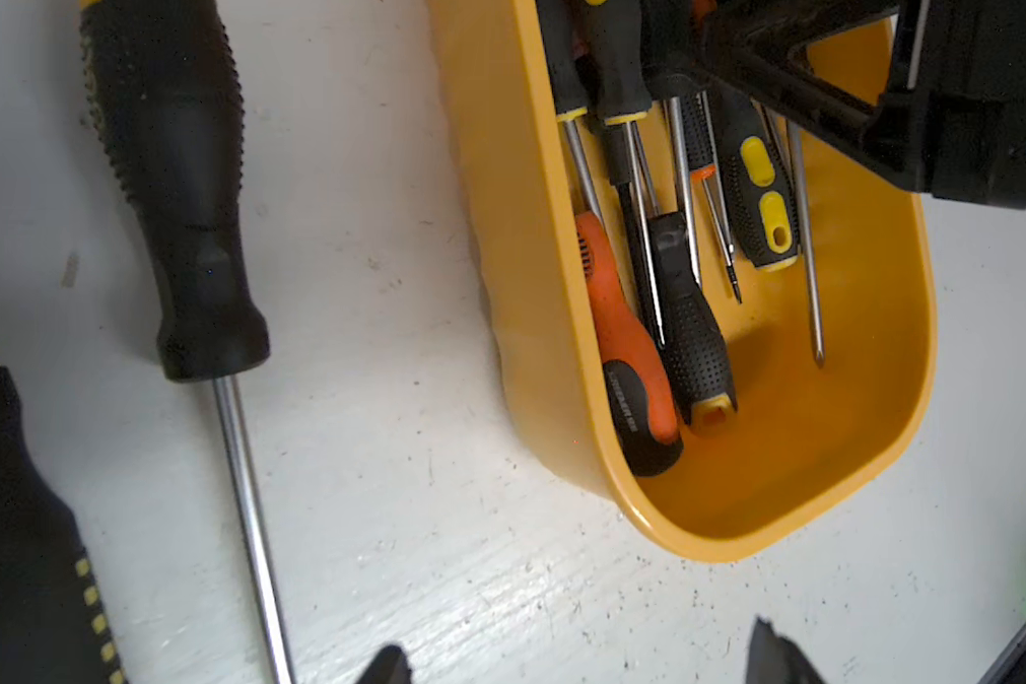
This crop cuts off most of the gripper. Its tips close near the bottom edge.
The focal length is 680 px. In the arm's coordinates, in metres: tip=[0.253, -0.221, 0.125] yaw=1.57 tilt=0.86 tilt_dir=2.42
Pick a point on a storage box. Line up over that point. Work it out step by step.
Storage box: pixel (820, 428)
Spot straight below the gripper: (331, 535)
Offset right in the image ≈ 0.158 m
Offset up in the image ≈ 0.022 m
Image right, in the arm's axes = (cos(yaw), sin(yaw)) = (cos(1.57), sin(1.57)) = (0.001, 1.000)
Image up, in the arm's axes = (-sin(yaw), cos(yaw)) = (-1.000, 0.001)
Move = offset right * image right + offset up * image up = 0.158 * (0.001, 1.000) + 0.022 * (-1.000, 0.001) = (-0.022, 0.158) m
Goal = tip + move = (0.253, -0.221) + (-0.022, 0.158) = (0.231, -0.063) m
Length of the move = sqrt((-0.022)^2 + 0.158^2) = 0.160 m
Already lined up (within 0.02 m)? 0.160 >= 0.02, so no
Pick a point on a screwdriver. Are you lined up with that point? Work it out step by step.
Screwdriver: pixel (14, 614)
Spot straight below the gripper: (331, 535)
Offset right in the image ≈ -0.064 m
Offset up in the image ≈ -0.001 m
Image right, in the arm's axes = (cos(yaw), sin(yaw)) = (cos(1.57), sin(1.57)) = (0.001, 1.000)
Image up, in the arm's axes = (-sin(yaw), cos(yaw)) = (-1.000, 0.001)
Move = offset right * image right + offset up * image up = -0.064 * (0.001, 1.000) + (-0.001) * (-1.000, 0.001) = (0.001, -0.064) m
Goal = tip + move = (0.253, -0.221) + (0.001, -0.064) = (0.254, -0.285) m
Length of the move = sqrt(0.001^2 + (-0.064)^2) = 0.064 m
Lined up (within 0.02 m)? 0.064 >= 0.02, so no
